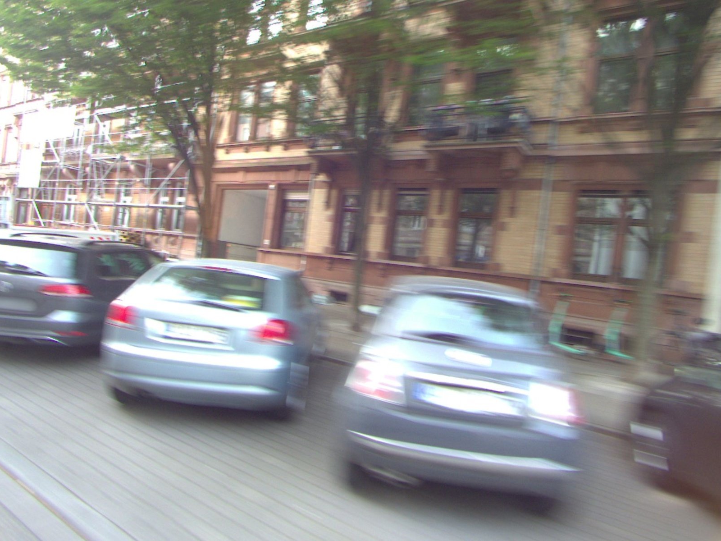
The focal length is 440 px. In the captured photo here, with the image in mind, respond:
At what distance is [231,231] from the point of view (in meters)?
18.6

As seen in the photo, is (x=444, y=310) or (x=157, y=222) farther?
(x=157, y=222)

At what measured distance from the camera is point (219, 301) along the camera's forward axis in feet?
13.1

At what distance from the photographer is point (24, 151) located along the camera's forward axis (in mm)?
28260

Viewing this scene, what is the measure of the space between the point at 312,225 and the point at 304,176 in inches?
68.6

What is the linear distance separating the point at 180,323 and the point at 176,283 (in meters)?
0.76

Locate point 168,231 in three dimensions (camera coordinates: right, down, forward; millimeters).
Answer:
(-8202, -1578, 19248)

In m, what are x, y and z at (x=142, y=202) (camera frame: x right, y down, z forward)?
(-9.86, -2.95, 20.39)

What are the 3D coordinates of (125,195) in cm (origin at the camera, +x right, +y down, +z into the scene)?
(-1152, -354, 2217)

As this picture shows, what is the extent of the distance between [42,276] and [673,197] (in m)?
8.39

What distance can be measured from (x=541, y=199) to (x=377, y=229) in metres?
4.68

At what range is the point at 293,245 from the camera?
17196mm

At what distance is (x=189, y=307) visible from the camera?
3.69 meters

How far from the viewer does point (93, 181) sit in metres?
23.2

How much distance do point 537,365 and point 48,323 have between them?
4974 millimetres

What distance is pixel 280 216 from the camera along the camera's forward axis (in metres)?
16.0

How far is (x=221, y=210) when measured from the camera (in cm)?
1799

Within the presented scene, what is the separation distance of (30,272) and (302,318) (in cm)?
319

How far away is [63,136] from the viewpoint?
2292 centimetres

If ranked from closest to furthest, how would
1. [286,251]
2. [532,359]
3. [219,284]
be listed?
1. [532,359]
2. [219,284]
3. [286,251]

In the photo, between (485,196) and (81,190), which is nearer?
(485,196)

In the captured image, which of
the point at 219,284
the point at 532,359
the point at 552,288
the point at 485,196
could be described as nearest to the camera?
the point at 532,359

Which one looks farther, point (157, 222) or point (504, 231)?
point (157, 222)
